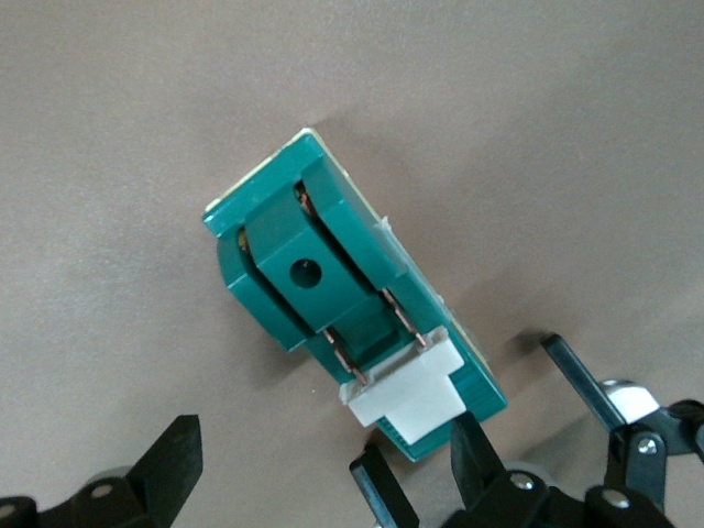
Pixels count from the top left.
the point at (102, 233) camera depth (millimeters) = 156
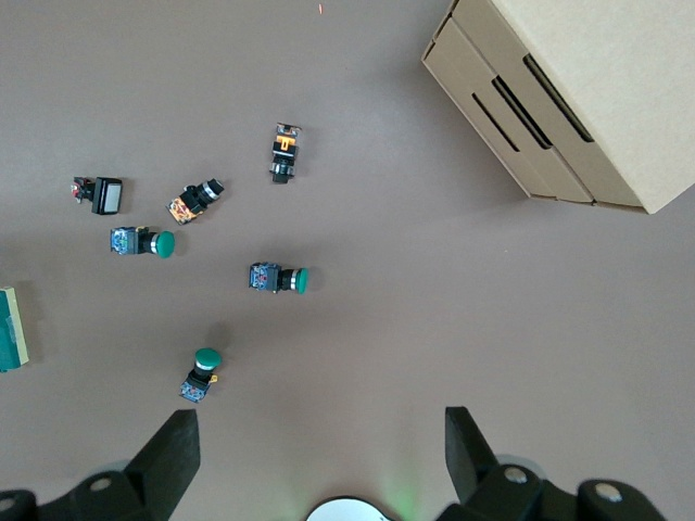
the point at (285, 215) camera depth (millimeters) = 598
